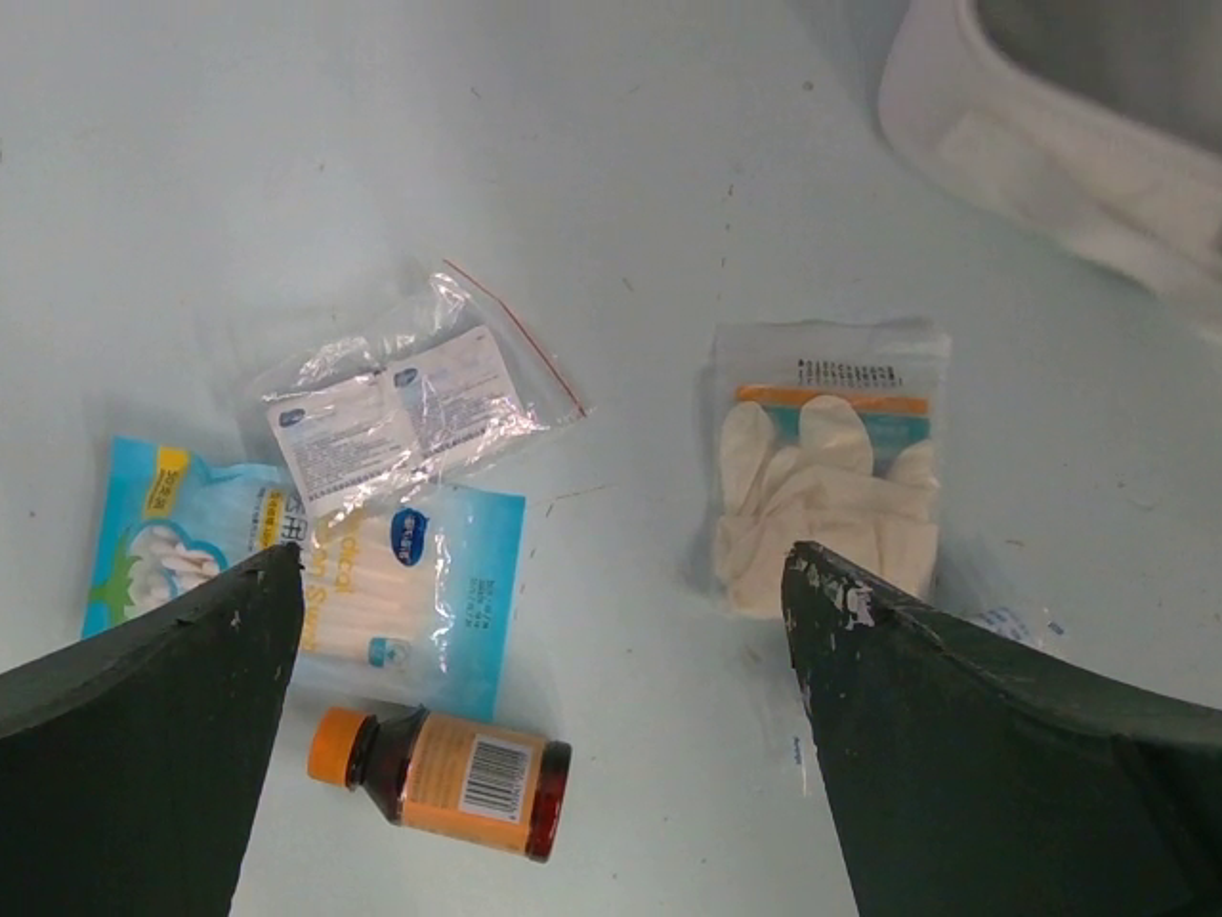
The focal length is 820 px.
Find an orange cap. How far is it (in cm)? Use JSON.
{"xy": [342, 721], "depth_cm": 32.2}
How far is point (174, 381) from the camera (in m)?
0.362
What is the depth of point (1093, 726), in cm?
6.8
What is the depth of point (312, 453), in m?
0.338
